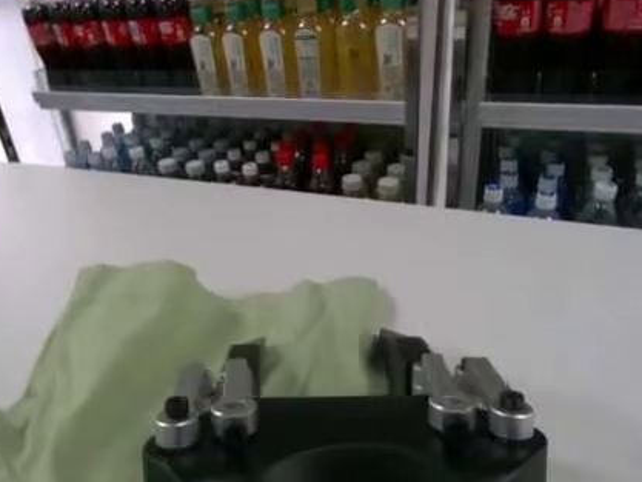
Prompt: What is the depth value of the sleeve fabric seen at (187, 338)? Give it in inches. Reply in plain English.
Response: The distance between the lens and the sleeve fabric seen at (187, 338) is 9.2 inches.

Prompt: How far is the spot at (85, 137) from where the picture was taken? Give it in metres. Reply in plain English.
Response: The distance between the lens and the spot at (85, 137) is 2.078 metres.

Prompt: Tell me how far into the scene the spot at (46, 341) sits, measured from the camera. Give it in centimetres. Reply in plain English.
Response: The distance between the lens and the spot at (46, 341) is 23.6 centimetres.

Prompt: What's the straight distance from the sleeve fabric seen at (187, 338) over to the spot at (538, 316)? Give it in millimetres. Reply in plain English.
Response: A straight line from the sleeve fabric seen at (187, 338) to the spot at (538, 316) would be 166 millimetres long.

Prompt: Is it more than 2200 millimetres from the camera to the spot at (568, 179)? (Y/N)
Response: N

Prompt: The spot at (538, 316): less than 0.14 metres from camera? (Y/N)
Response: N

